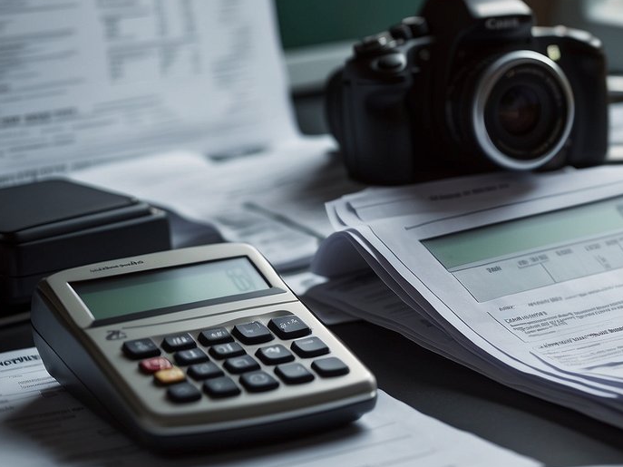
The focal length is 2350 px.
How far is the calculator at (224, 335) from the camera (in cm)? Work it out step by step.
Endpoints: (35, 290), (375, 400)
Actual span ≈ 14.6 cm
Apparent span = √((375 - 35)² + (400 - 290)²) = 357 px
Distance from the camera = focal length · actual span / apparent span = 2350 · 14.6 / 357 = 96.1 cm
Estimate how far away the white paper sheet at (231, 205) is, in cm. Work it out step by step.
Endpoints: (70, 176), (334, 149)
Actual span ≈ 13.7 cm
Apparent span = √((334 - 70)² + (176 - 149)²) = 265 px
Distance from the camera = focal length · actual span / apparent span = 2350 · 13.7 / 265 = 121.5 cm
